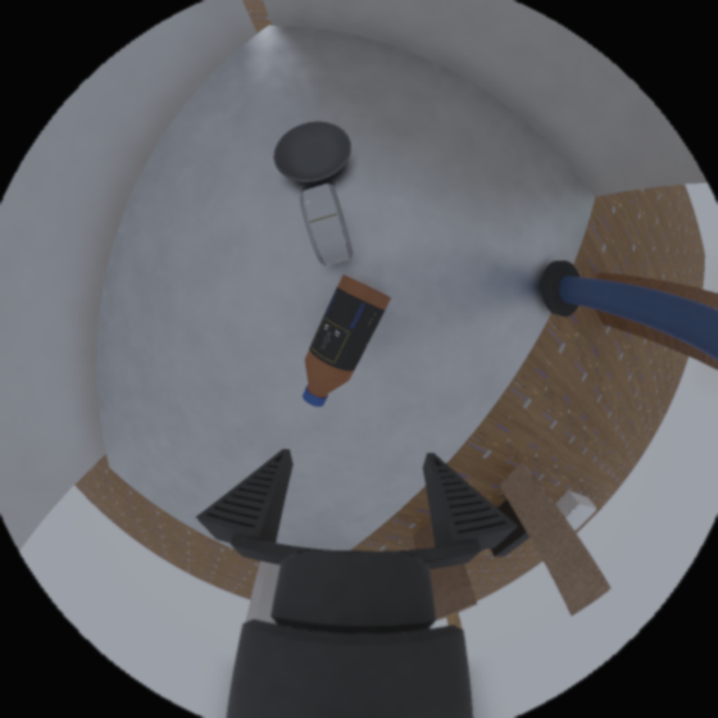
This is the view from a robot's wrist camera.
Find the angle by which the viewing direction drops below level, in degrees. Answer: 72
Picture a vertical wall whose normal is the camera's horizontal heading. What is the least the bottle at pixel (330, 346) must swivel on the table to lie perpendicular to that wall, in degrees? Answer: 30
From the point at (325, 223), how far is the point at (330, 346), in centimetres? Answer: 12
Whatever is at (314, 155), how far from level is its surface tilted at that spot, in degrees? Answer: 0
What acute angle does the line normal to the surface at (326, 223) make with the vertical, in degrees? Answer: 13
